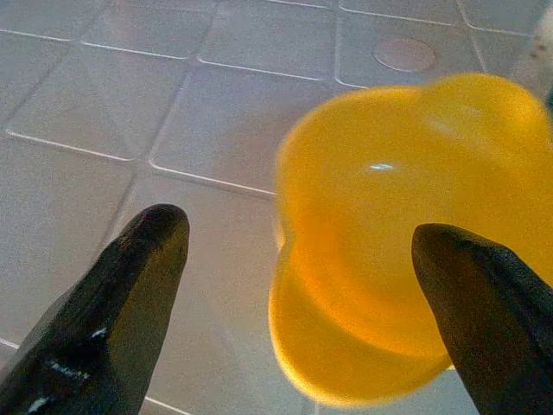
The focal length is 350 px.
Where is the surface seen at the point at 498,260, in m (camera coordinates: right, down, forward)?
(0.046, 0.011, 0.073)

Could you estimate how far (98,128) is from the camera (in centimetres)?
23.7

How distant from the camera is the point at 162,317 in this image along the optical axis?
8.2 centimetres

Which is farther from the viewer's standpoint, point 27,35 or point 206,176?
point 27,35

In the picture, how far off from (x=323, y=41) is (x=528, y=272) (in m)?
0.260

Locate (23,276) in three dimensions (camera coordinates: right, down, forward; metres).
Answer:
(-0.126, 0.035, 0.174)

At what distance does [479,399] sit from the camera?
2.89 inches

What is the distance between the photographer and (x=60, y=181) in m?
0.210

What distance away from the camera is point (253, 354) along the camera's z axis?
0.146 m

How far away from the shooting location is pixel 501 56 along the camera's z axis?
26.6cm

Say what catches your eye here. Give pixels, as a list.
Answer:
- bowl (406, 225)

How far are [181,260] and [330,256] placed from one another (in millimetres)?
80

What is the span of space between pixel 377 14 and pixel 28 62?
297 mm

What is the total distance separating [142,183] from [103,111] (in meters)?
0.081

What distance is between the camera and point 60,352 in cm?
5.5

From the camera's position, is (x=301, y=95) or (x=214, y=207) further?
(x=301, y=95)

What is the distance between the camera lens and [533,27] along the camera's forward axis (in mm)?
291

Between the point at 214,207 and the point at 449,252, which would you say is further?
the point at 214,207
